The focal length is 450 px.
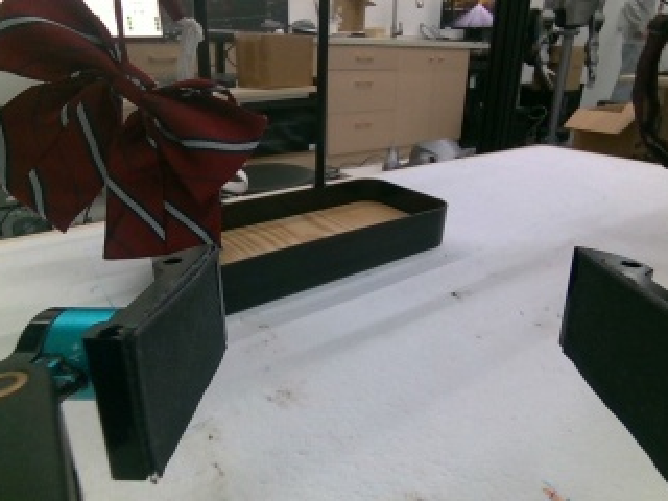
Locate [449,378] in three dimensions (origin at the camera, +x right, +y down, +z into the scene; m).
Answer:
(0.052, 0.058, 0.202)

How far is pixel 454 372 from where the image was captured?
20.6 cm

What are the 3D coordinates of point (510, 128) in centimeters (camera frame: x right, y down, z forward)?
(63.5, -43.9, 160.2)

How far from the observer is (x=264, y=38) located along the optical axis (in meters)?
1.551

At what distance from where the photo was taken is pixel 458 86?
3.420m

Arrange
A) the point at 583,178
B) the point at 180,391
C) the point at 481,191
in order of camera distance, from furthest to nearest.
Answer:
the point at 583,178 → the point at 481,191 → the point at 180,391

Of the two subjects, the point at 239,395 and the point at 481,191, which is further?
the point at 481,191

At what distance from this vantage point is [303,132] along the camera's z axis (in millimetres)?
3060

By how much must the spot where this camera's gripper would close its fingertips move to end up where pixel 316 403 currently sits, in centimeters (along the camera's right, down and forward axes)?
(-2.1, 5.7, 7.5)

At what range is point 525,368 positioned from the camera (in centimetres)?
20.7

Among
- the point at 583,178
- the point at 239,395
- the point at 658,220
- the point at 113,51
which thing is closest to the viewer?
the point at 239,395

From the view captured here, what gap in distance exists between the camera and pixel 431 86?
10.672 feet

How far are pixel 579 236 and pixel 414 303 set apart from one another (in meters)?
0.185

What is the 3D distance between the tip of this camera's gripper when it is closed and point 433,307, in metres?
0.153

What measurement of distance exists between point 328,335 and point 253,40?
1.577 meters

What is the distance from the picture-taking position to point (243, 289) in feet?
0.819

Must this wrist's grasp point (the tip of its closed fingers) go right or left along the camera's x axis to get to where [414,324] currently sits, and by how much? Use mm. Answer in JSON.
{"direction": "right", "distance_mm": 29}

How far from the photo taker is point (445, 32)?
3.409m

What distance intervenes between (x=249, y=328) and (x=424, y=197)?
18.5cm

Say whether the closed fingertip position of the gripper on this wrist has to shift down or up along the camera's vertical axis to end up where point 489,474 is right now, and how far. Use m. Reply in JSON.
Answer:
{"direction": "down", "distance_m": 0.072}

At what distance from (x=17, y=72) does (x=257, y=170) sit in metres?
1.217

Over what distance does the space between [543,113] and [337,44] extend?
5.878 feet

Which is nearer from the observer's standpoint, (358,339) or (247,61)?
(358,339)

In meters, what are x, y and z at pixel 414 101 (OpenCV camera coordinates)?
(0.576, -1.066, 3.206)

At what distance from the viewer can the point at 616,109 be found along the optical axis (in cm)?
206.5

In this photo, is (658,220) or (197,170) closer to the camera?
(197,170)

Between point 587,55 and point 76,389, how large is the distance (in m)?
3.994
